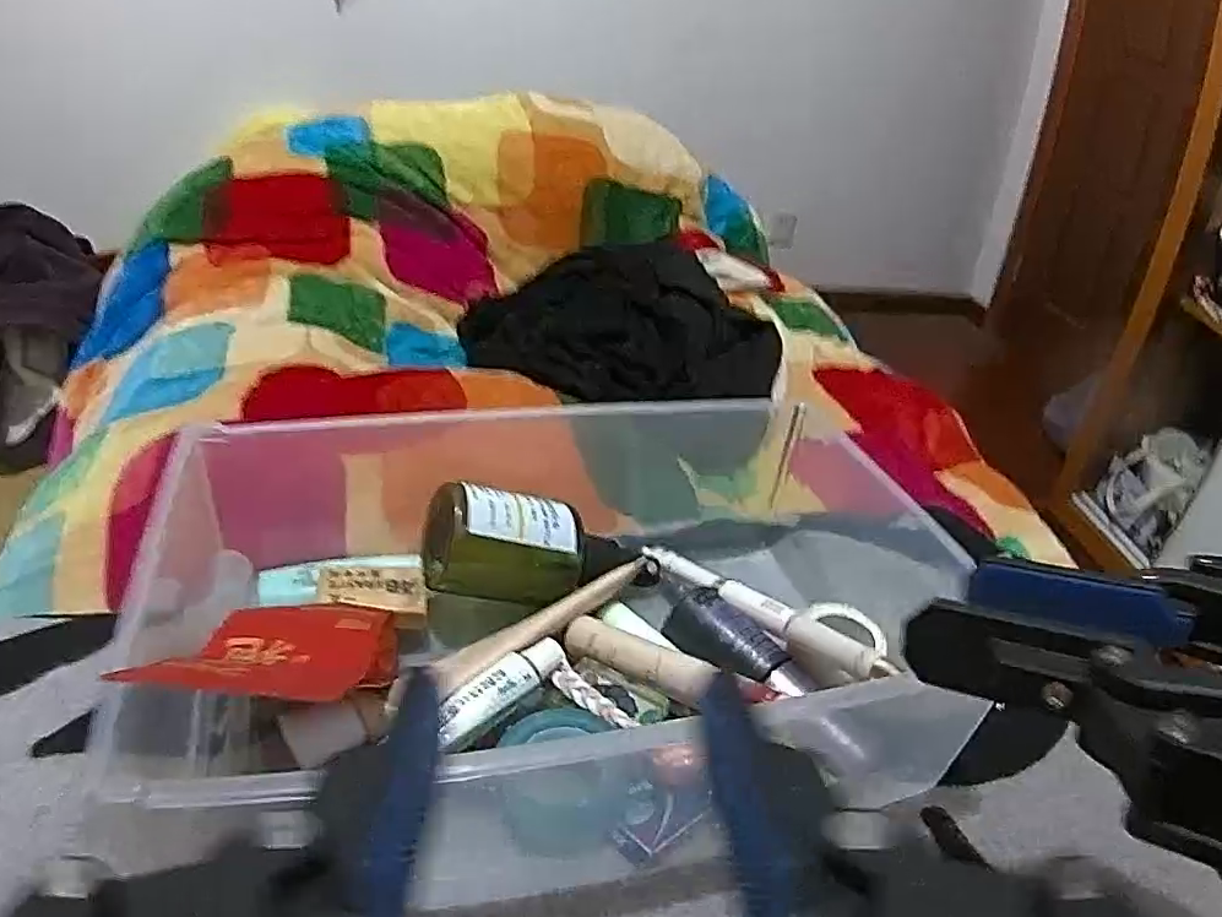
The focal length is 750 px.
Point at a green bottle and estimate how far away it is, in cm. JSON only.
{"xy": [497, 543], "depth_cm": 26.1}
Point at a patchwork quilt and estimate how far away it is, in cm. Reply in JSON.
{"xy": [305, 278], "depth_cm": 67.7}
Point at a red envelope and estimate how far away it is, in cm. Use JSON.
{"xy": [299, 655], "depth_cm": 19.7}
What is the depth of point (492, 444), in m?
0.28
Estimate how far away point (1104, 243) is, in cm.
170.4
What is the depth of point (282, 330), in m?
0.61
